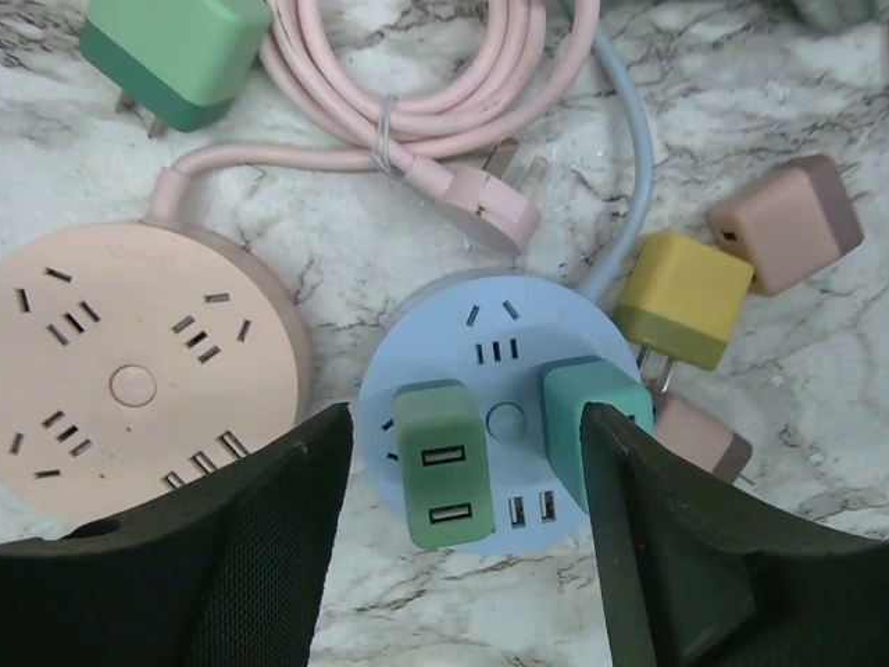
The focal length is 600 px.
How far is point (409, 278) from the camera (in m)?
0.236
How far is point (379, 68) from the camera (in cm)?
22.0
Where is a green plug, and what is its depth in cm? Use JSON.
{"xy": [435, 409], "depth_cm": 18.0}
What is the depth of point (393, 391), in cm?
21.3
